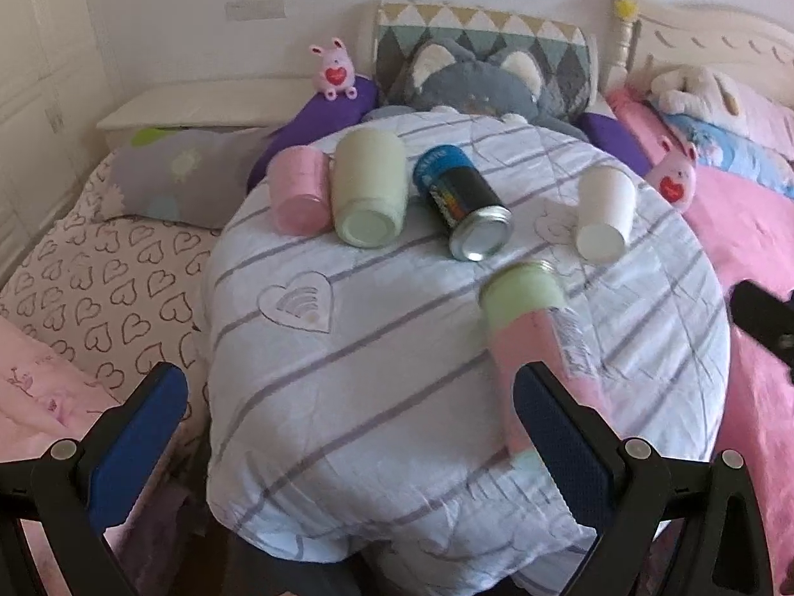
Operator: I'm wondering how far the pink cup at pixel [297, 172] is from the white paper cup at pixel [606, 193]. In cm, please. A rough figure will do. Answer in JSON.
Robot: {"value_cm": 30}
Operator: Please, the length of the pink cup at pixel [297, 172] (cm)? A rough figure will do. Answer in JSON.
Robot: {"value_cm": 9}
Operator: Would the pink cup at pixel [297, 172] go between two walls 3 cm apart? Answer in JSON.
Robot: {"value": false}
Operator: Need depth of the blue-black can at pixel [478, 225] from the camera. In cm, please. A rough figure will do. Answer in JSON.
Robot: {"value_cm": 31}
